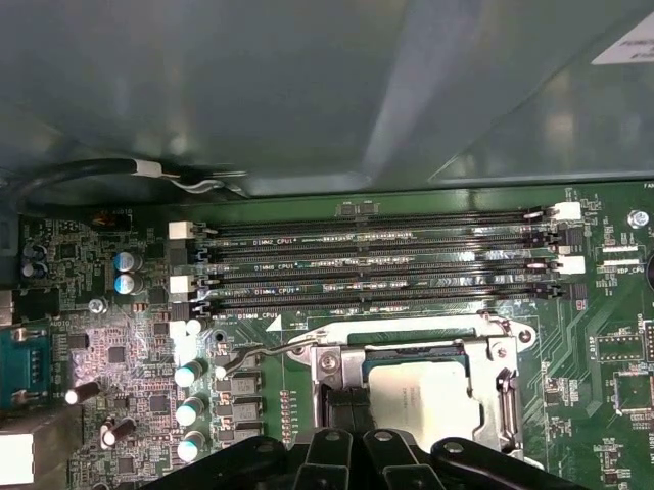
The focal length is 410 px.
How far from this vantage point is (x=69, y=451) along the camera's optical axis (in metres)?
0.158

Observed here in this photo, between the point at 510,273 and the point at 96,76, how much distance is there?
0.156m

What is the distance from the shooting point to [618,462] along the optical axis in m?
0.166

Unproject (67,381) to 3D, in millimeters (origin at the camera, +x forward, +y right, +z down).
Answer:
(166, -106, 55)

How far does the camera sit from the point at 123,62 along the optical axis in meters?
0.068

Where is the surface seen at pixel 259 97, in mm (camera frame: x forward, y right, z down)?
(83, -14, -31)

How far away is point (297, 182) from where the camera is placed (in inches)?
6.28

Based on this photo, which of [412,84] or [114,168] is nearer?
[412,84]

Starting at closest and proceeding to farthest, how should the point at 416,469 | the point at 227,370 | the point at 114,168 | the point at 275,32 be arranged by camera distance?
the point at 275,32 < the point at 416,469 < the point at 114,168 < the point at 227,370

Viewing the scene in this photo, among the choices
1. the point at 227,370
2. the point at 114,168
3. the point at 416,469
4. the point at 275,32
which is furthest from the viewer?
the point at 227,370

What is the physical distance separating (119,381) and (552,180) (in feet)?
0.646

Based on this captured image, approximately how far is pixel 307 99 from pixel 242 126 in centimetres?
2.2

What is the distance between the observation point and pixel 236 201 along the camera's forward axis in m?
0.169

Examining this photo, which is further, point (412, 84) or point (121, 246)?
point (121, 246)

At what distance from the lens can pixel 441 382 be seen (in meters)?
0.159

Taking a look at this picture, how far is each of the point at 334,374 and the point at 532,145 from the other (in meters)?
0.107

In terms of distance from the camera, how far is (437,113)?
0.303 ft

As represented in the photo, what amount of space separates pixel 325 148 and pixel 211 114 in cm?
3.8

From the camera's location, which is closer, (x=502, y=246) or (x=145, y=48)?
(x=145, y=48)

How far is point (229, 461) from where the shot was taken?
97 millimetres

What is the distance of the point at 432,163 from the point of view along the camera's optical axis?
13.6 centimetres

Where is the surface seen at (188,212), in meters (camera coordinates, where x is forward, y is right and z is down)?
(0.169, -0.057, -0.015)

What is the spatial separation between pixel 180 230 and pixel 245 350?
2.15 inches
